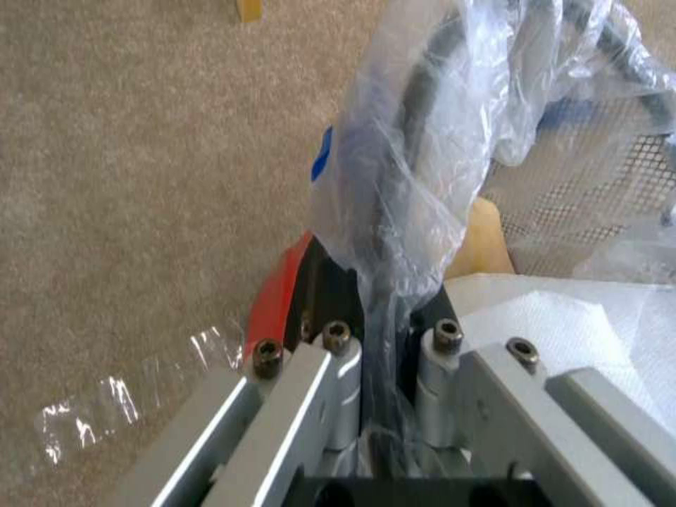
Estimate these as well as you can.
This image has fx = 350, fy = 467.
Q: Of point (208, 430) and point (67, 177), is the latter farther from the camera? Reply YES or NO.
A: YES
Q: Okay, point (172, 44) versus point (587, 31): which one's closer to the camera?
A: point (587, 31)
Q: Next: depth of point (82, 445) minus depth of point (219, 439).
A: around 28 centimeters
Q: How far off is point (172, 321) from whoever took this picture?
A: around 39 centimeters
Q: Distance between point (219, 439) and point (172, 44) please
A: around 45 centimeters
Q: how far point (208, 430) from point (82, 445)
A: around 39 centimeters
Q: Measure how far point (587, 31) and point (67, 177) are from each other.
A: around 46 centimeters
